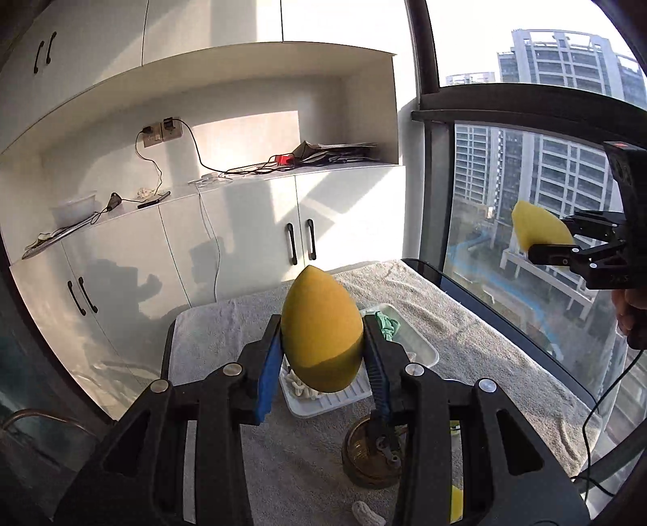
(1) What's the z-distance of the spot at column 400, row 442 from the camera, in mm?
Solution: 205 millimeters
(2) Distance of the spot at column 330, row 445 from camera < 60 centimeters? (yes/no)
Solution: yes
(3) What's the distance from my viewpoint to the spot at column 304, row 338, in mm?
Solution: 94 millimeters
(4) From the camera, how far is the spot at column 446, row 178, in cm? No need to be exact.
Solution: 76 centimeters
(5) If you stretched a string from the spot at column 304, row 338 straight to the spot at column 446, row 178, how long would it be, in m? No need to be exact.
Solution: 0.86 meters
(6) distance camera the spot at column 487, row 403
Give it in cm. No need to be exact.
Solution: 5 centimeters
